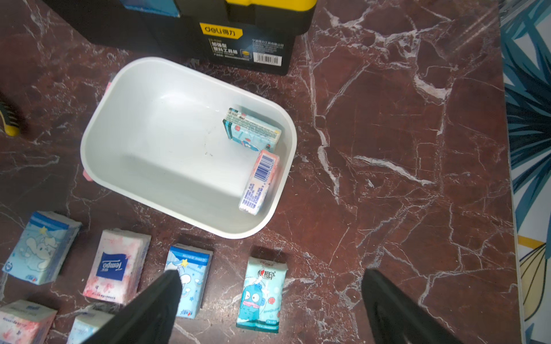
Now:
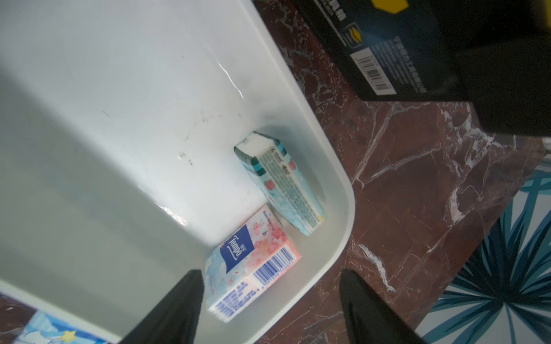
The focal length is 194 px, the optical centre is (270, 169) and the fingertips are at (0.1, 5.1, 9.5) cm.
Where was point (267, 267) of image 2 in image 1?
[261, 170]
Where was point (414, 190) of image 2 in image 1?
[372, 98]
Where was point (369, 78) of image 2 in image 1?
[269, 62]
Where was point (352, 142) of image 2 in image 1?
[296, 98]
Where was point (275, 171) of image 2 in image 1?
[236, 120]
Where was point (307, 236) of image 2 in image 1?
[274, 144]
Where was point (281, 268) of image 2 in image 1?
[269, 168]
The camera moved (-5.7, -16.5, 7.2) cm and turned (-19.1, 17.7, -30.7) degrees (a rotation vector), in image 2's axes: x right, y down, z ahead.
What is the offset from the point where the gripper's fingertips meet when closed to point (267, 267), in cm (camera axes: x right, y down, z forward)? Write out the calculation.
Same point in image 1: (261, 170)
Lens distortion: small
Without the rotation = (261, 170) rotated by (19.1, -17.7, 30.7) degrees = (218, 81)
Parallax in y = 81 - 267 = -186 px
Pixels from centre = 81 - 169 = -88 px
Depth = (focal length * move down - pixels from centre * move ahead) / parallax = (194 * (-16.5) - (-88) * 7.2) / (-186) = (-3201 - (-633.6)) / (-186) = -2567.4 / (-186) = 13.8 cm
Right of the camera ≈ -0.2 cm
Down from the camera ≈ 6.5 cm
Offset = (right, down, depth) - fingertips = (-0.2, 6.5, 13.8) - (0.1, 5.1, 9.5) = (-0.3, 1.4, 4.3) cm
Between the fingers? no
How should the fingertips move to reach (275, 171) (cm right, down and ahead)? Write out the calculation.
Same point in image 1: (236, 120)
Lens distortion: small
Without the rotation = (236, 120) rotated by (19.1, -17.7, 30.7) degrees = (219, 3)
Parallax in y = 3 - 171 = -168 px
Pixels from centre = 3 - 169 = -166 px
Depth = (focal length * move down - pixels from centre * move ahead) / parallax = (194 * (-16.5) - (-166) * 7.2) / (-168) = (-3201 - (-1195.2)) / (-168) = -2005.8 / (-168) = 11.9 cm
Right of the camera = (x - centre x) * depth / focal length = (275 - 270) * 11.9 / 194 = 0.3 cm
Down from the camera = (y - centre y) * depth / focal length = (171 - 169) * 11.9 / 194 = 0.1 cm
Offset = (right, down, depth) - fingertips = (0.3, 0.1, 11.9) - (0.1, 5.1, 9.5) = (0.2, -5.0, 2.4) cm
Between the fingers? no
